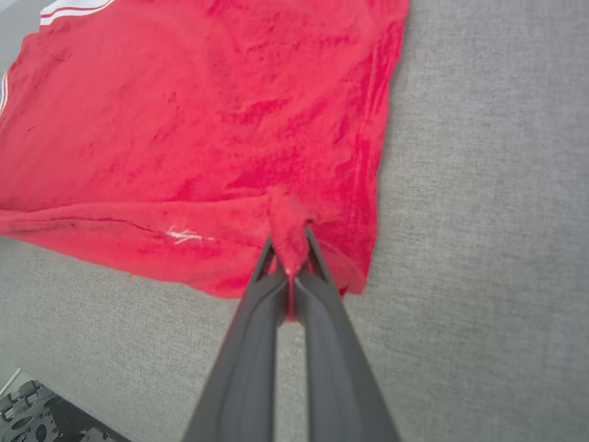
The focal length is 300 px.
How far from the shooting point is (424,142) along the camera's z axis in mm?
171

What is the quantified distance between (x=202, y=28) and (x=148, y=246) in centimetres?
18.0

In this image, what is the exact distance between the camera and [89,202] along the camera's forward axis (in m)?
0.232

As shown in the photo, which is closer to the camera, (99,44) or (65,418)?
(99,44)

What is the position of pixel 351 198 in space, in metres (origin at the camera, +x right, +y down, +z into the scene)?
(0.032, -0.013, 0.170)

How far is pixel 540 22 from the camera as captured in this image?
174mm

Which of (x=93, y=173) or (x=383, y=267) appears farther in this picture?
(x=93, y=173)

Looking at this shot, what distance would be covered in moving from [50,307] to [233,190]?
0.184 meters

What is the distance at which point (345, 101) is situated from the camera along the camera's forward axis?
0.183 m

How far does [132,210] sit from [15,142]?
20.5 cm

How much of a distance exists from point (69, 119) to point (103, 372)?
224 millimetres

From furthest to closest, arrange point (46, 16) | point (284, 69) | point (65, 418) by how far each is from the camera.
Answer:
point (65, 418) → point (46, 16) → point (284, 69)

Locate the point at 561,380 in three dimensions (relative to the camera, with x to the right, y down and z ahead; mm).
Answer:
(117, 70, 130)

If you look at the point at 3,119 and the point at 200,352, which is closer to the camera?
the point at 200,352

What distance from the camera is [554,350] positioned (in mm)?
133

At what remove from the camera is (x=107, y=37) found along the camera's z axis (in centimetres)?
29.4

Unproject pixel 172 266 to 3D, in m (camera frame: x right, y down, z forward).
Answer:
(-0.078, 0.029, 0.193)

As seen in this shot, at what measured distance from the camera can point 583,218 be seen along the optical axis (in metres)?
0.141

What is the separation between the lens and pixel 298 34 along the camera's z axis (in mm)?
211

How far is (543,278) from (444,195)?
0.191 ft

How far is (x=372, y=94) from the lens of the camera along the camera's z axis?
180mm

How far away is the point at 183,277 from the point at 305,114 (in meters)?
0.128

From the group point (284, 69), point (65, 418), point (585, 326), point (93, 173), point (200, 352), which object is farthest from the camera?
point (65, 418)
